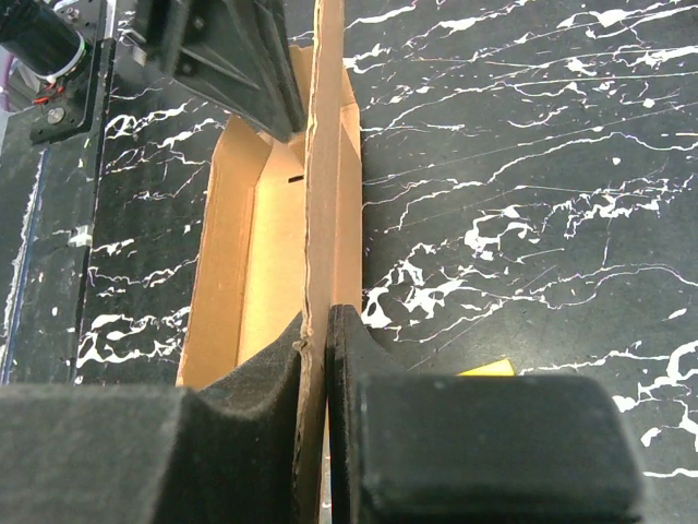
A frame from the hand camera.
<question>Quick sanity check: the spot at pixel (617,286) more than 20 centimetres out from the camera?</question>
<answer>yes</answer>
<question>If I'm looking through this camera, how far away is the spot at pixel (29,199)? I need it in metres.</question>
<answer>~0.415 metres</answer>
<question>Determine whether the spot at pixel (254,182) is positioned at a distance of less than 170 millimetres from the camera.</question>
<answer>no</answer>
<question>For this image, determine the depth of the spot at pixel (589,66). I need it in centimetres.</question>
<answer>~30.3 centimetres</answer>
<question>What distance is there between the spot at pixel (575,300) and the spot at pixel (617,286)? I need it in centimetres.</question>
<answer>~2.5 centimetres</answer>
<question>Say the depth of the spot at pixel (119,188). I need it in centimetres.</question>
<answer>~38.7 centimetres</answer>
